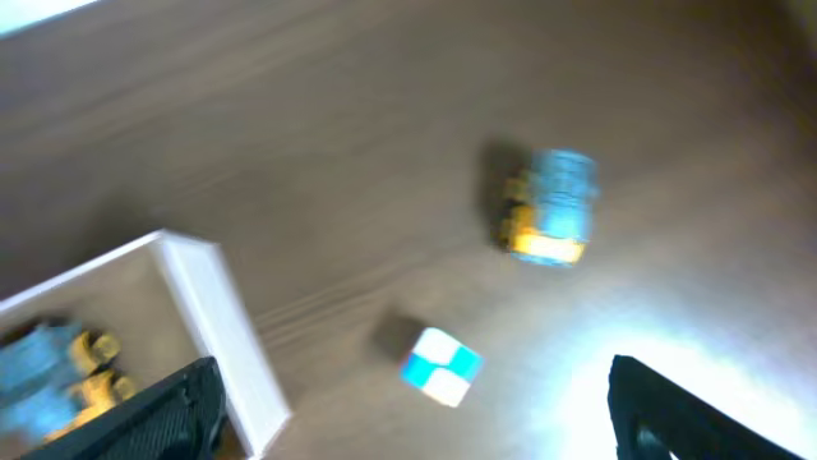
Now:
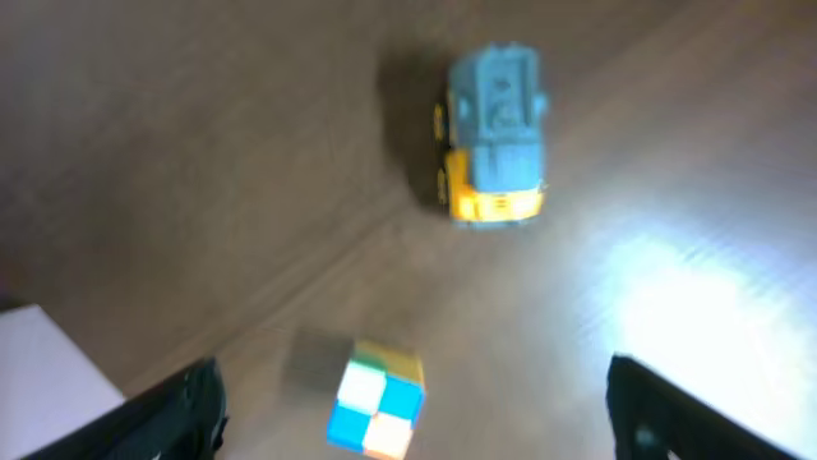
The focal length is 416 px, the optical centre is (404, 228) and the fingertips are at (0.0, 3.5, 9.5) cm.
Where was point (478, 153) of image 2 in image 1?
[544, 208]
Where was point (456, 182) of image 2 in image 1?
[517, 225]
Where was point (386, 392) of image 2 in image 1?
[455, 356]
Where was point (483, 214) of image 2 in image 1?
[537, 249]
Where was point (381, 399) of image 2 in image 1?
[449, 358]
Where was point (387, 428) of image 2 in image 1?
[449, 382]
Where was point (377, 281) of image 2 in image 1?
[449, 286]
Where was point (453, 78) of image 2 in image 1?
[534, 162]
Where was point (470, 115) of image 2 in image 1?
[537, 184]
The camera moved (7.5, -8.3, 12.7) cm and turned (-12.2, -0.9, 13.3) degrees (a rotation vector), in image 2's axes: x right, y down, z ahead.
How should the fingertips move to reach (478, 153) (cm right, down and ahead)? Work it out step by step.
Same point in image 1: (544, 208)
Lens distortion: small
Corrected for the turn = (544, 208) rotated by (12.2, 0.9, -13.3) degrees = (538, 83)
Shift in y = 83 - 153 = -70 px
Pixels from centre = 83 - 228 = -145 px
Depth = (focal length * move down - pixels from centre * move ahead) / shift = (416 * (-8.3) - (-145) * 12.7) / (-70) = (-3452.8 - (-1841.5)) / (-70) = -1611.3 / (-70) = 23.0 cm
Right of the camera = (x - centre x) * depth / focal length = (478 - 404) * 23.0 / 416 = 4.1 cm
Down from the camera = (y - centre y) * depth / focal length = (153 - 228) * 23.0 / 416 = -4.1 cm
Offset = (right, down, depth) - fingertips = (4.1, -4.1, 23.0) - (0.0, 3.5, 9.5) = (4.1, -7.6, 13.5) cm
Between the fingers? no
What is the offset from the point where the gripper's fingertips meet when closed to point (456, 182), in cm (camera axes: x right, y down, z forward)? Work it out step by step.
Same point in image 1: (517, 225)
Lens distortion: small
Corrected for the turn = (517, 225) rotated by (12.2, 0.9, -13.3) degrees = (513, 107)
Shift in y = 107 - 182 = -75 px
Pixels from centre = 107 - 228 = -121 px
Depth = (focal length * move down - pixels from centre * move ahead) / shift = (416 * (-8.3) - (-121) * 12.7) / (-75) = (-3452.8 - (-1536.7)) / (-75) = -1916.1 / (-75) = 25.5 cm
Right of the camera = (x - centre x) * depth / focal length = (456 - 404) * 25.5 / 416 = 3.2 cm
Down from the camera = (y - centre y) * depth / focal length = (182 - 228) * 25.5 / 416 = -2.8 cm
Offset = (right, down, depth) - fingertips = (3.2, -2.8, 25.5) - (0.0, 3.5, 9.5) = (3.2, -6.3, 16.0) cm
Between the fingers? no
